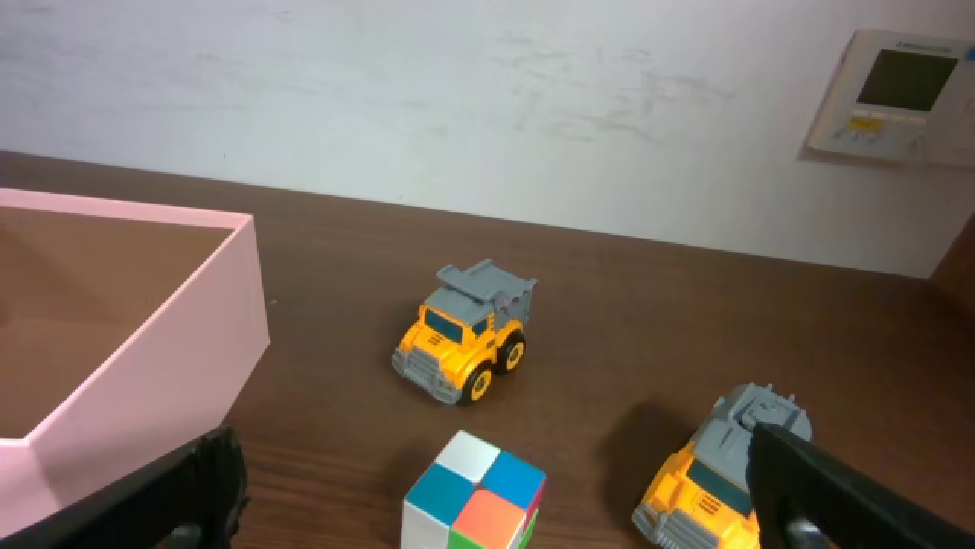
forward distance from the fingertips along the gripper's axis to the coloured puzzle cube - 9 centimeters
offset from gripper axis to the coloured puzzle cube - 0 centimeters left and 11 centimeters down
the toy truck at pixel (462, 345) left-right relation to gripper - Left
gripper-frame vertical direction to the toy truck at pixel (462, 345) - Down
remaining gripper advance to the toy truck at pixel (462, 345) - 20 centimeters
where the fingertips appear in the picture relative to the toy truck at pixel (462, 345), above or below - Below
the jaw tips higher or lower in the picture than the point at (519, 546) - Higher
